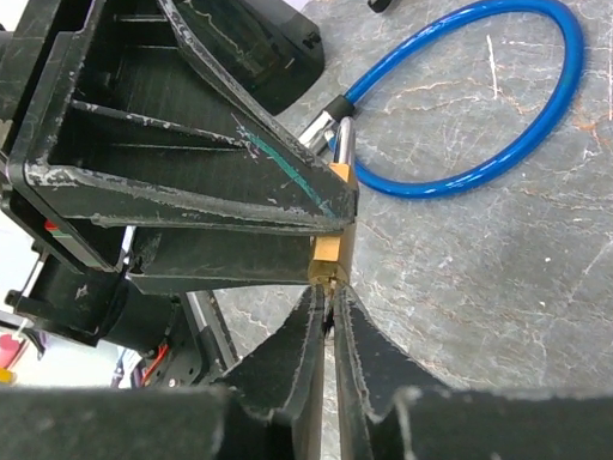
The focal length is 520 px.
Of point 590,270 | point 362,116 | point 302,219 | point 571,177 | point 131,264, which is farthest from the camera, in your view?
point 362,116

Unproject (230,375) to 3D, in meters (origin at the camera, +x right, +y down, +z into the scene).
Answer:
(-0.012, 0.024, 0.084)

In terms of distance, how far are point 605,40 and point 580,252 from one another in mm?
148

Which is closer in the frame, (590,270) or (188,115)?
(188,115)

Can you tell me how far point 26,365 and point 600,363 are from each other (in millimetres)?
812

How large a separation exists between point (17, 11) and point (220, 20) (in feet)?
0.882

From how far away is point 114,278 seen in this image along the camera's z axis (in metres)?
0.475

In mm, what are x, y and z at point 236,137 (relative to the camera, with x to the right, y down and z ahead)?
(-20, -27, 151)

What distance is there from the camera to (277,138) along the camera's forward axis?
150mm

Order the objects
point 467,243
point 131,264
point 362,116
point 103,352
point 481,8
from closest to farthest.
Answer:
1. point 131,264
2. point 467,243
3. point 481,8
4. point 362,116
5. point 103,352

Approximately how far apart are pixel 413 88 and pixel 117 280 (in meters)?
0.315

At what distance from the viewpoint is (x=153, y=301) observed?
0.511m

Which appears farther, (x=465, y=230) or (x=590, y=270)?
(x=465, y=230)

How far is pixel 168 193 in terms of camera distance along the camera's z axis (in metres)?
0.134

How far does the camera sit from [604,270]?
0.845 ft

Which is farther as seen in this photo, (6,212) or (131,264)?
(131,264)

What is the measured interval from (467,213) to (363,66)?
234 mm

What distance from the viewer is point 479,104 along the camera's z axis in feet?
1.223

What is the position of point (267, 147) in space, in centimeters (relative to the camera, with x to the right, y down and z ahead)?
(-1.1, -2.3, 14.9)

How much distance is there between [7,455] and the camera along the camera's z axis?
0.107ft

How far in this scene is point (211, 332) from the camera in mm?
488

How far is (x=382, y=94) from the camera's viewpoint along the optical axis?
0.465 metres

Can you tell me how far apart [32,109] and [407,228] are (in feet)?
0.901
